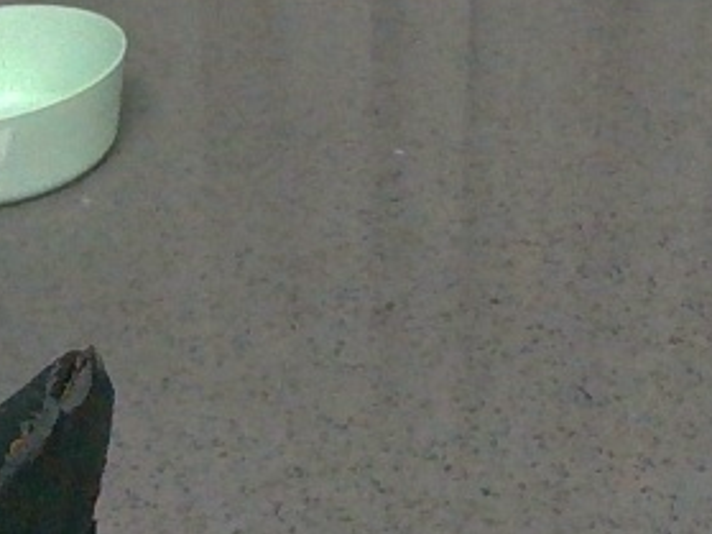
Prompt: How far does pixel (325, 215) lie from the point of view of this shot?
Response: 40.4 cm.

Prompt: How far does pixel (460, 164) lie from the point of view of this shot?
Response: 43.2 cm.

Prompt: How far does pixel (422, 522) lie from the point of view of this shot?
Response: 28.2 cm.

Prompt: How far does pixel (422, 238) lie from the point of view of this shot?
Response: 38.9 cm.

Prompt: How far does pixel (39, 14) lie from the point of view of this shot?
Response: 47.4 cm.

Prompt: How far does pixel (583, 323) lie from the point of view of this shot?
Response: 34.4 cm.

